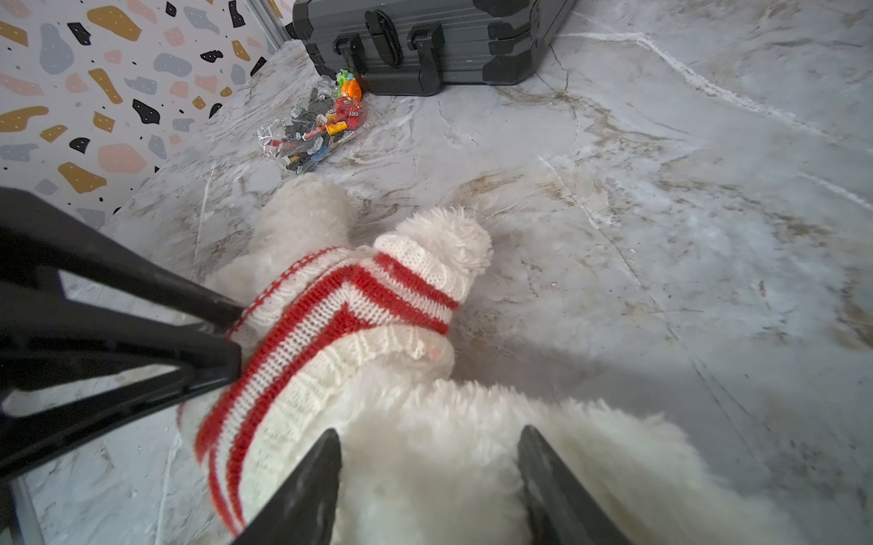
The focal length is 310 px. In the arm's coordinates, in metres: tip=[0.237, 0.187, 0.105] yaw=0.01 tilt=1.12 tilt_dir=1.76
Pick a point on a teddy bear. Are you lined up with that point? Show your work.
Teddy bear: pixel (341, 330)
Spot straight below the gripper: (426, 443)
Gap right in the picture ≈ -0.030 m
Gap up in the picture ≈ 0.035 m
Picture right, in the arm's axes = (cos(yaw), sin(yaw)) = (cos(0.01), sin(0.01)) = (1.000, 0.010)
Picture up, in the arm's axes = (-sin(yaw), cos(yaw)) = (-0.010, 1.000)
Move = gap right * picture right + gap up * picture up = -0.030 * (1.000, 0.010) + 0.035 * (-0.010, 1.000) = (-0.030, 0.035) m
Target = tip + move = (0.237, 0.187) + (-0.030, 0.035) = (0.207, 0.222) m
Length of the move = sqrt((-0.030)^2 + 0.035^2) = 0.046 m
Lined up (within 0.02 m)? 0.046 >= 0.02, so no
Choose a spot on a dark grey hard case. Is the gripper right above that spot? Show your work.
Dark grey hard case: pixel (410, 46)
Spot straight below the gripper: (426, 443)
Gap right in the picture ≈ -0.025 m
Gap up in the picture ≈ 0.355 m
Picture right, in the arm's axes = (cos(yaw), sin(yaw)) = (cos(0.01), sin(0.01)) = (1.000, 0.010)
Picture up, in the arm's axes = (-sin(yaw), cos(yaw)) = (-0.010, 1.000)
Move = gap right * picture right + gap up * picture up = -0.025 * (1.000, 0.010) + 0.355 * (-0.010, 1.000) = (-0.029, 0.355) m
Target = tip + move = (0.237, 0.187) + (-0.029, 0.355) = (0.208, 0.542) m
Length of the move = sqrt((-0.029)^2 + 0.355^2) = 0.356 m
Lined up (within 0.02 m)? 0.356 >= 0.02, so no
